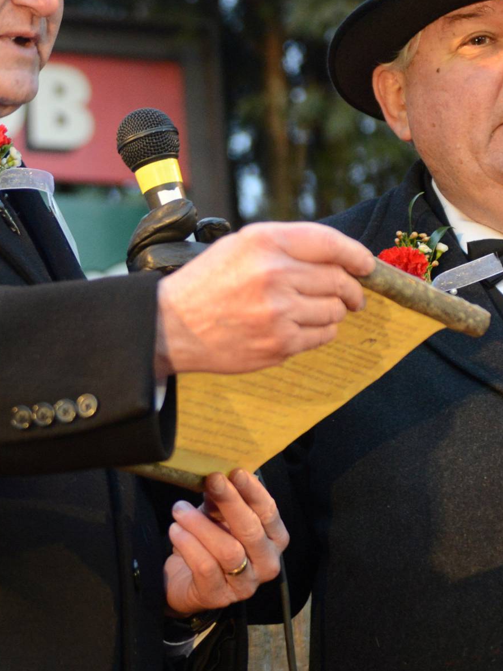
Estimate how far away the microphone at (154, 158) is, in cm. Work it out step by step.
Edges: (136, 109), (170, 202)
Actual size across the view ≈ 13.7 cm
Apparent size = √((170 − 136)² + (202 − 109)²) = 99 px
Focal length ≈ 1420 px
Depth = focal length × actual size ÷ apparent size = 1420 × 13.7 ÷ 99 = 196.5 cm
